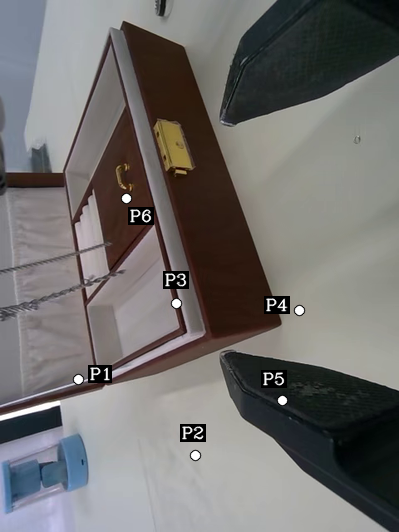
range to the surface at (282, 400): 65 millimeters.
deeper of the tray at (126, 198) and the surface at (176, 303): The tray at (126, 198).
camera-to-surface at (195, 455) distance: 262 millimeters.
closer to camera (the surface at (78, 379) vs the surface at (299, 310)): The surface at (299, 310).
